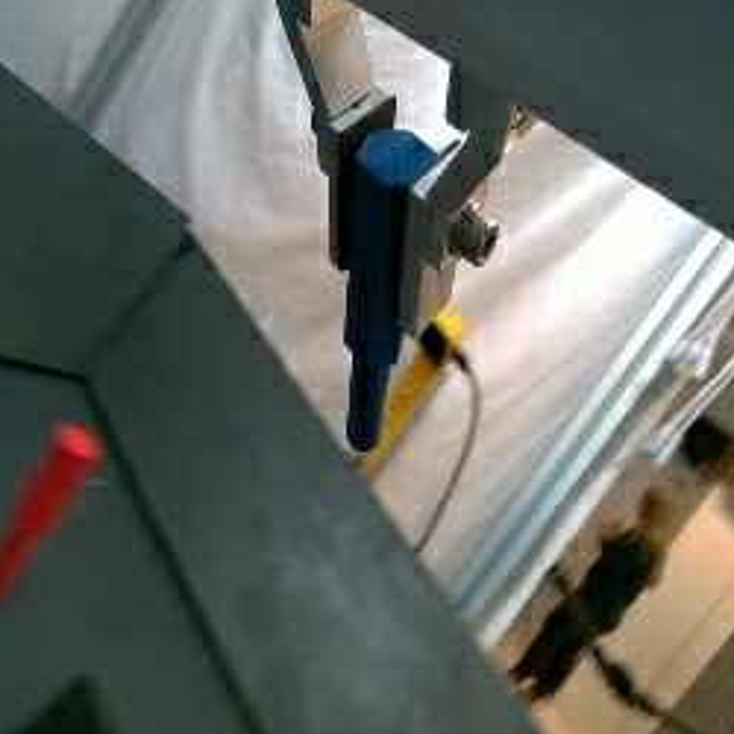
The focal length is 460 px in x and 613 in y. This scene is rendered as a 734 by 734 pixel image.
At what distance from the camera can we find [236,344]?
58.2 cm

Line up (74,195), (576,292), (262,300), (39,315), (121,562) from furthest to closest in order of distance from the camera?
(262,300) > (576,292) > (74,195) > (39,315) > (121,562)

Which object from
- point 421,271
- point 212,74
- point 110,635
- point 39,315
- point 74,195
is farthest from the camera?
point 212,74

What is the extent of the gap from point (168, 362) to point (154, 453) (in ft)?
0.313

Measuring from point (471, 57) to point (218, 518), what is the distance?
45.3 cm

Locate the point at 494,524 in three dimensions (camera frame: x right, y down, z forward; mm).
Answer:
(152, 141, 551)

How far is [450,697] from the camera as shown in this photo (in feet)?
1.424

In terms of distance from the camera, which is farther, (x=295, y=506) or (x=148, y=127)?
(x=148, y=127)

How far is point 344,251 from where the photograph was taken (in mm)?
136

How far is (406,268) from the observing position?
118 mm

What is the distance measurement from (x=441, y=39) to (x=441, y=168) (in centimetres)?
3.0

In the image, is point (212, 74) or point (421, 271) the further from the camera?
point (212, 74)

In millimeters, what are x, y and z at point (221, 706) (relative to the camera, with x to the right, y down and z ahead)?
(-122, 213, 379)

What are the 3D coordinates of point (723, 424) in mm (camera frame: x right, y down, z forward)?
(3440, 415, 4458)

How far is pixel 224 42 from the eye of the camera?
73.2cm

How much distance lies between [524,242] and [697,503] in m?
4.373

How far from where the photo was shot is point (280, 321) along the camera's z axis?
2.157 feet

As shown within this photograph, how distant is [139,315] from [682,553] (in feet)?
14.430

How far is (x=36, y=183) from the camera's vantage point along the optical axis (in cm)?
45.2

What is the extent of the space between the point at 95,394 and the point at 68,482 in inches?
9.88

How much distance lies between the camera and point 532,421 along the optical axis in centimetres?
56.8

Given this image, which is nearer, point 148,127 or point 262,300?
point 262,300

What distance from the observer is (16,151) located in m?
0.435
